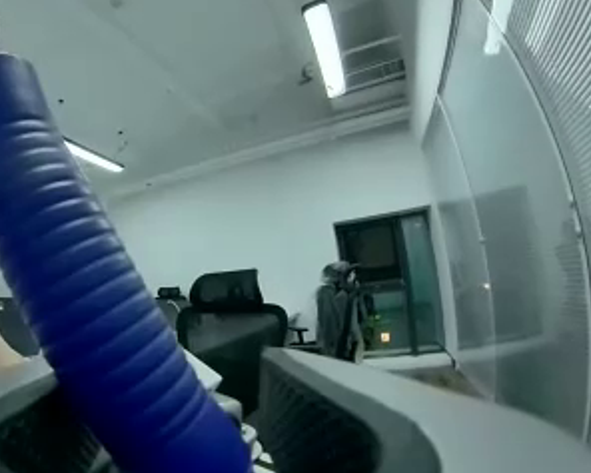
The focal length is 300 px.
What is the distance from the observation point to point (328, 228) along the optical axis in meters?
4.085

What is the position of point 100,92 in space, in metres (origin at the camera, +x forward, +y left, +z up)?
(2.876, 2.283, 1.791)

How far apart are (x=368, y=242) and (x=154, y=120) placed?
3.398m

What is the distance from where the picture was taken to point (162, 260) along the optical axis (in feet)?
14.612

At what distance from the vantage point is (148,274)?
14.685 ft

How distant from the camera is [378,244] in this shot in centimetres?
416.4

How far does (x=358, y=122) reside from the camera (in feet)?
12.387

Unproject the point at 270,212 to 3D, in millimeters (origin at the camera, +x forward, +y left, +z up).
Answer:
(4228, 334, 329)

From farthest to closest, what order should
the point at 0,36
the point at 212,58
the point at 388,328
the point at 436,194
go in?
the point at 388,328 → the point at 436,194 → the point at 212,58 → the point at 0,36

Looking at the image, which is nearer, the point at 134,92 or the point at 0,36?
the point at 0,36

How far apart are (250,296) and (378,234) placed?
10.391 ft

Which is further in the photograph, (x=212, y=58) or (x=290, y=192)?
(x=290, y=192)

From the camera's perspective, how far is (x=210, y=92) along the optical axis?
3.528 metres

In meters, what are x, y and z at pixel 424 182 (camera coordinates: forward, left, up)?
(3.887, -1.634, 0.637)

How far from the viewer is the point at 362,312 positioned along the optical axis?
4182 millimetres

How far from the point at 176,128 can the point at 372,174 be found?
2842mm

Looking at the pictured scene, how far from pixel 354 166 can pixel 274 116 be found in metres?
1.301

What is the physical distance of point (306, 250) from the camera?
13.495 ft

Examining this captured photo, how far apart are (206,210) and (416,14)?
354.6cm

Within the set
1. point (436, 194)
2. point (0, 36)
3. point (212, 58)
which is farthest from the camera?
point (436, 194)

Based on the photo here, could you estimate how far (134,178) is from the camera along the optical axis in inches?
183.24

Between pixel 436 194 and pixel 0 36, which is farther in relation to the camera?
pixel 436 194

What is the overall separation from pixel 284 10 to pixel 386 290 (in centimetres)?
350.8
